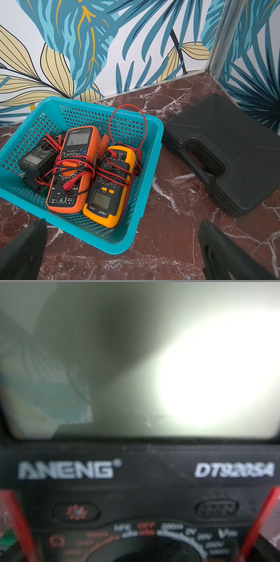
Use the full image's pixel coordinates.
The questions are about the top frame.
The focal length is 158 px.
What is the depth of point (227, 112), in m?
0.39
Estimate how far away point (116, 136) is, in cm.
44.8
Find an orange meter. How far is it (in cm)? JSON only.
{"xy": [73, 169], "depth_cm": 31.4}
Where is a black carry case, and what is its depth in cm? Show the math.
Position in the image: (239, 155)
Edge pixels: (198, 177), (260, 122)
Span in pixels = sqrt((260 - 198)**2 + (177 - 122)**2) = 83 px
Real span ~ 18.7 cm
Depth = focal length * real span / span in pixels = 158 * 18.7 / 83 = 35.6 cm
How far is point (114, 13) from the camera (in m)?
0.42
